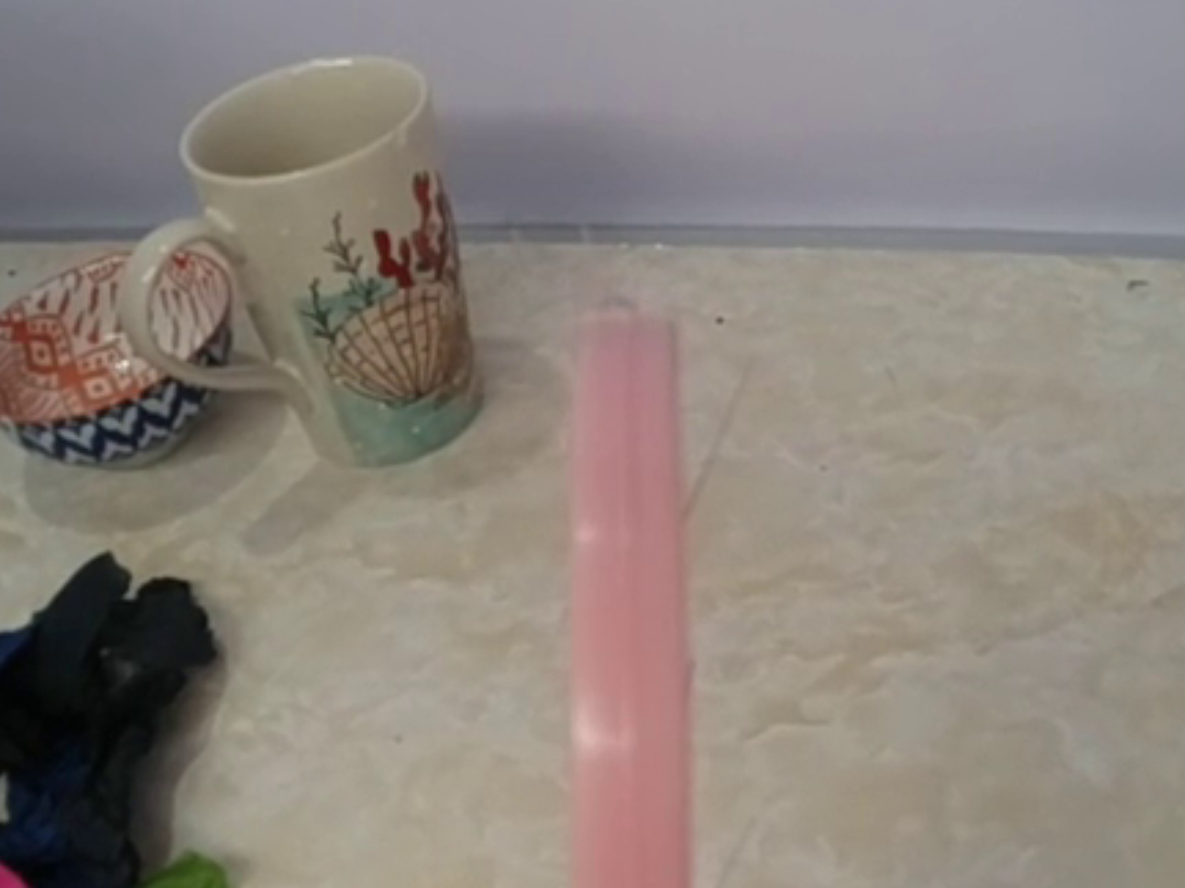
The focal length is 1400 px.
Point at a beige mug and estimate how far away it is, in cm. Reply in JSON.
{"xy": [301, 251], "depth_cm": 47.8}
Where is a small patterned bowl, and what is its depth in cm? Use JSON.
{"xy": [50, 375], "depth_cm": 59.0}
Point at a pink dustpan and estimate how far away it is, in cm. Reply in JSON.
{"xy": [630, 625], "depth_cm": 11.6}
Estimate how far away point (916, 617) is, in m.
0.455
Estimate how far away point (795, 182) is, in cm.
64.8
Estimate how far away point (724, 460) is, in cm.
52.7
